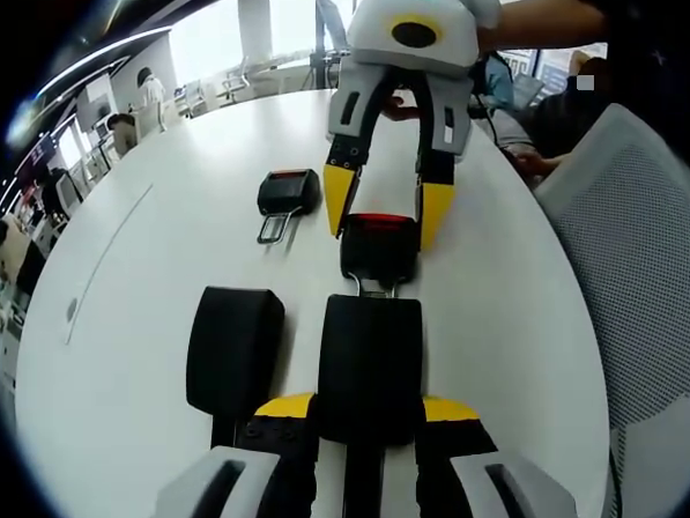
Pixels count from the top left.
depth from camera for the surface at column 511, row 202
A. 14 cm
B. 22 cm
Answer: B.
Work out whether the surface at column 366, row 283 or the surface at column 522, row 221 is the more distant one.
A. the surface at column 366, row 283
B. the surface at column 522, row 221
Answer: B.
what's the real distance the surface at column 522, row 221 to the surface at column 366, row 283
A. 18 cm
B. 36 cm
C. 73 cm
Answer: A.
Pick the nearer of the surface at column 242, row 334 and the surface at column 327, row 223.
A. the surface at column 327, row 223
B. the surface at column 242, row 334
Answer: B.
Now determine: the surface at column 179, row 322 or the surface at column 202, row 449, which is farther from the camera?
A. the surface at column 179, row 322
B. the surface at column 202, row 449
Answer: A.
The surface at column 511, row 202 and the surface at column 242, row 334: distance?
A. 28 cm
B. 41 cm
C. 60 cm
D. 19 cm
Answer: A.
